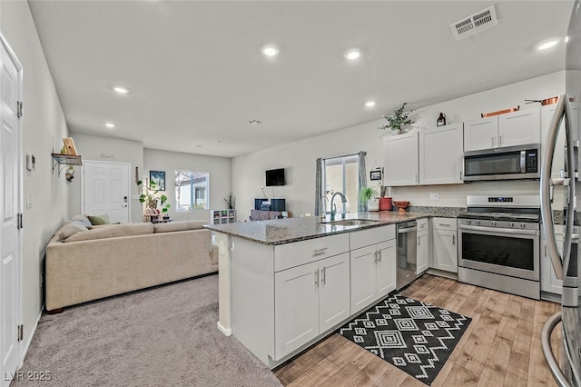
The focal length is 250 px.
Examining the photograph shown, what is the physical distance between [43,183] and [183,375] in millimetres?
2412

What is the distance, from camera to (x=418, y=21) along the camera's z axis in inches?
83.5

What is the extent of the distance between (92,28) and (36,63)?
2.10ft

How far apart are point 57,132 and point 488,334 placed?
18.5ft

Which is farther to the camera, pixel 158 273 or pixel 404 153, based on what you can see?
pixel 404 153

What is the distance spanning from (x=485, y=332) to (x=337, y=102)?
10.7 ft

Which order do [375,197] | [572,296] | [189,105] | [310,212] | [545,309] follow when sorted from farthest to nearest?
[310,212], [375,197], [189,105], [545,309], [572,296]

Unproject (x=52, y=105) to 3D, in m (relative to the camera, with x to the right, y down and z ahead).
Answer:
(-2.98, -1.09, 3.14)

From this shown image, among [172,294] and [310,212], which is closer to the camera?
[172,294]

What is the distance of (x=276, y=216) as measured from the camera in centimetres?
675

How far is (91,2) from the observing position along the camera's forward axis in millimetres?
1897

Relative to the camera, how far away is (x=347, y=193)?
5.62m

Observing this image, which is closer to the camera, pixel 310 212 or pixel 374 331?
pixel 374 331

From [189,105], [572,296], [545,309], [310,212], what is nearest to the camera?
[572,296]

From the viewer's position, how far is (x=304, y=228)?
2293 millimetres

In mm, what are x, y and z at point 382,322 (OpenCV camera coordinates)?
(856, 1194, 2338)

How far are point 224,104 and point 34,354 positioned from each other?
136 inches

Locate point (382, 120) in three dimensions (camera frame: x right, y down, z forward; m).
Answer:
(1.71, -1.36, 4.68)

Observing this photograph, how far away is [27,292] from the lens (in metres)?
1.97

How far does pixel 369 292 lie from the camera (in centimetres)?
250

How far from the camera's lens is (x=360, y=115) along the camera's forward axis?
457 centimetres

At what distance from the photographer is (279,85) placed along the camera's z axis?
3.32m

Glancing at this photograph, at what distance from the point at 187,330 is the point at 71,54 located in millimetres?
2955
